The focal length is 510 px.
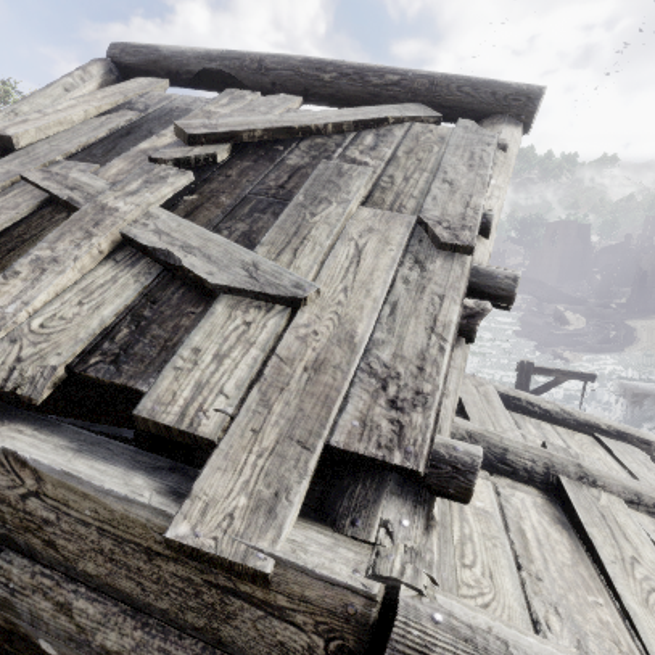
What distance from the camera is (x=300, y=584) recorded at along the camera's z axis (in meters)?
1.55

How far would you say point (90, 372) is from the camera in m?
2.16

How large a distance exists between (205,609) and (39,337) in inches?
57.3

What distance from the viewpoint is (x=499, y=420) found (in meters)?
4.33

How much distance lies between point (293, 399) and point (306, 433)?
0.19 metres

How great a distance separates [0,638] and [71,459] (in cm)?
79

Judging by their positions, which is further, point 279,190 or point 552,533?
point 279,190

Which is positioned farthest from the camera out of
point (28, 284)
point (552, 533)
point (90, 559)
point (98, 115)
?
point (98, 115)

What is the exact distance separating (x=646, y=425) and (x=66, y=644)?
30153 millimetres

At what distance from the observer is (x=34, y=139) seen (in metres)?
4.25

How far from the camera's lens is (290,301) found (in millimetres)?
2575

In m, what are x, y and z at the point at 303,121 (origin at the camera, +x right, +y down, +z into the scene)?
(-0.23, -1.71, 4.61)

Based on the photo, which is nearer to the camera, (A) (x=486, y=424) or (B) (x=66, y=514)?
(B) (x=66, y=514)

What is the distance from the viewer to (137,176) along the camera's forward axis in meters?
3.58

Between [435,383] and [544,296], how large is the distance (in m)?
66.8

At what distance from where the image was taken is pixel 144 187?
345 centimetres

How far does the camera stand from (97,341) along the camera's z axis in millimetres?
2328

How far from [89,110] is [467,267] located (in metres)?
3.85

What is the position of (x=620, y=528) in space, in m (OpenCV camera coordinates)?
(1.61, 1.13, 2.93)

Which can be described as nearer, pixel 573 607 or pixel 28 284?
pixel 573 607

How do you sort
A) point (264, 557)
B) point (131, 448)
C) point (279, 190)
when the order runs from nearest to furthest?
point (264, 557), point (131, 448), point (279, 190)

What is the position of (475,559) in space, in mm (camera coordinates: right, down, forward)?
(629, 1001, 2182)

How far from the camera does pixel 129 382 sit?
213 cm
